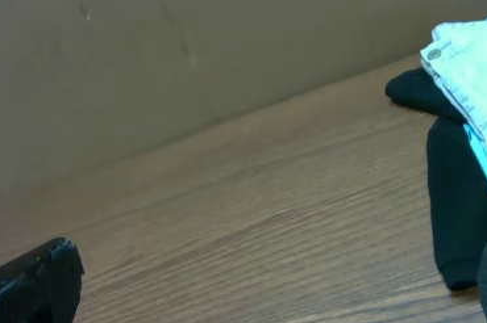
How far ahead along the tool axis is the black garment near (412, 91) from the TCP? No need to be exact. Around 0.38 m.
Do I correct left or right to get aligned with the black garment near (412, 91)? Right.
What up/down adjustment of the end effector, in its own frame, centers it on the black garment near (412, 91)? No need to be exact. Down by 0.12 m.
